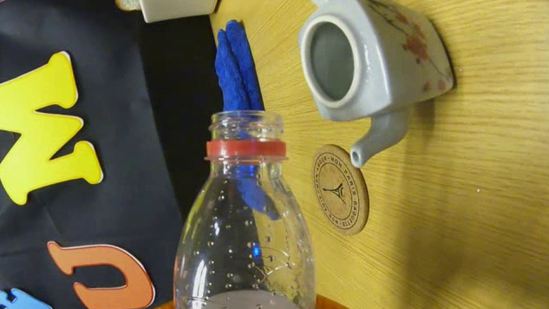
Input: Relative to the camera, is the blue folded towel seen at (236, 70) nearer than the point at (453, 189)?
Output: no
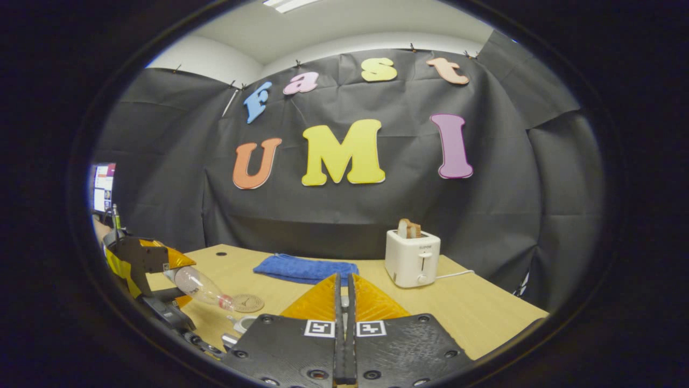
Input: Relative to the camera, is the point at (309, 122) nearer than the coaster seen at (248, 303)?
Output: no
